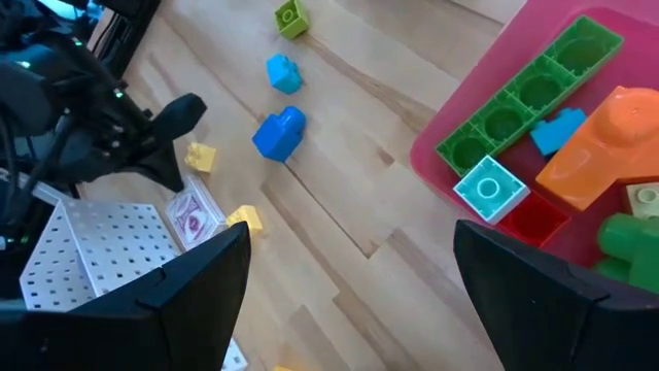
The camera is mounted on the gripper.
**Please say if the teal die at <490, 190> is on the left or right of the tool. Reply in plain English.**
Right, judging by the image.

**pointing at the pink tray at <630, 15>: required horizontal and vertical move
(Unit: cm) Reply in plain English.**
Shift 20.2 centimeters to the right and 8.4 centimeters up.

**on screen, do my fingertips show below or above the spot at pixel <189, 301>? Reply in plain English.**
In the image, the fingertips are above the spot at pixel <189, 301>.

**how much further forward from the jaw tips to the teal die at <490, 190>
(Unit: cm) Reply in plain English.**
The teal die at <490, 190>: 10.5 centimeters.

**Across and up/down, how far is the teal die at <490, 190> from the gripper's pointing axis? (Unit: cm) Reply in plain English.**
In gripper coordinates, pointing the fingers straight at the teal die at <490, 190> calls for a shift of 9.4 centimeters to the right and 2.4 centimeters down.

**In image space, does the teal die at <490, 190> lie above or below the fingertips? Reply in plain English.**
In the frame, the teal die at <490, 190> is above the fingertips.

